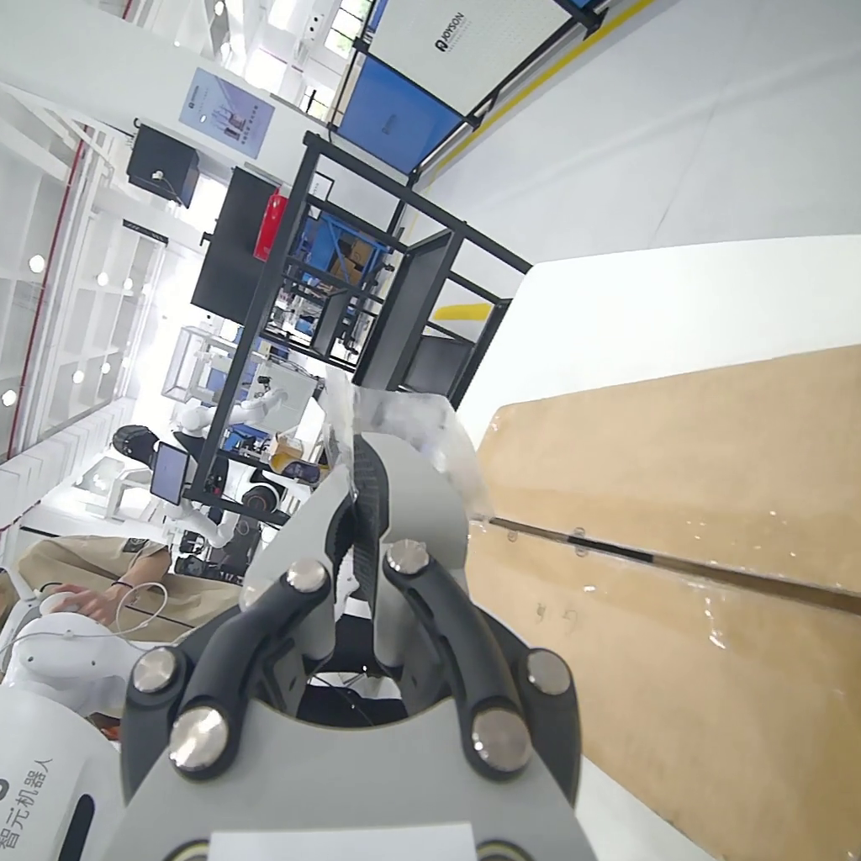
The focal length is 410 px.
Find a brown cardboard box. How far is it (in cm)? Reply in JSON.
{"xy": [761, 720], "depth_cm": 16.0}
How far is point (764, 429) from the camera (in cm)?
19.0
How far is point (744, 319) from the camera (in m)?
0.361
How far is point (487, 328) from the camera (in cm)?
126.1
